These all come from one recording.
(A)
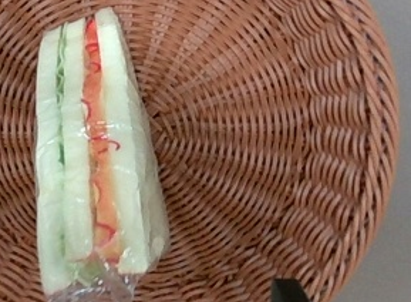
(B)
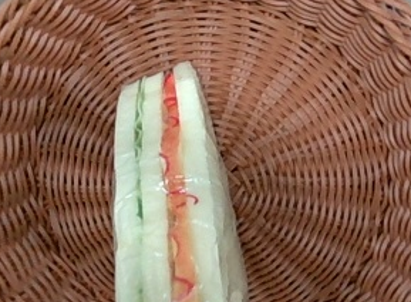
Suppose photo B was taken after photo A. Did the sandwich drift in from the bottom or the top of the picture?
The top.
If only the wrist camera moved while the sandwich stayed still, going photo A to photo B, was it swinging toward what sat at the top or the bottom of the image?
The top.
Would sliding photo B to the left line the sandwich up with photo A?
Yes.
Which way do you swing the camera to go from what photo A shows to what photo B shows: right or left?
Left.
